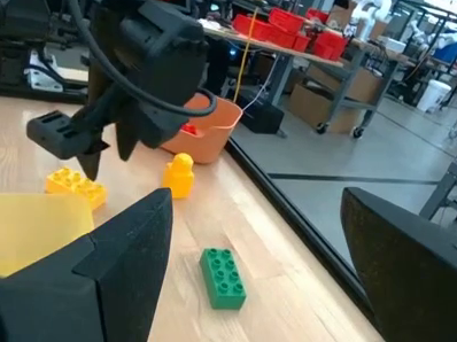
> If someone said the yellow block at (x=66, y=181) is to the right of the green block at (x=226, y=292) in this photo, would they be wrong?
yes
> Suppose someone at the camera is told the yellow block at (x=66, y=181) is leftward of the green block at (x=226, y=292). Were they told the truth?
yes
